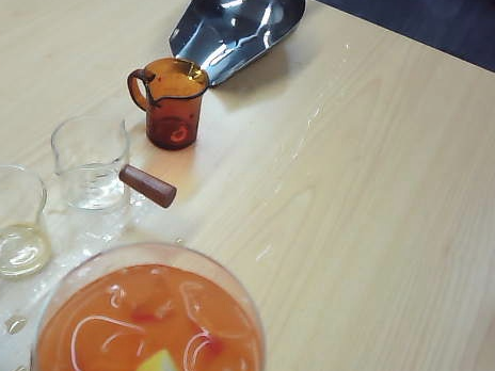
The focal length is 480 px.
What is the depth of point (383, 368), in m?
0.351
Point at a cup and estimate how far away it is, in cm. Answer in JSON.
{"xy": [177, 83], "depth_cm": 43.5}
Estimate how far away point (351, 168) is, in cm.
46.8
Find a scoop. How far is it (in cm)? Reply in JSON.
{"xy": [224, 31], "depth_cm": 55.5}
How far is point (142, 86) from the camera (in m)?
0.450
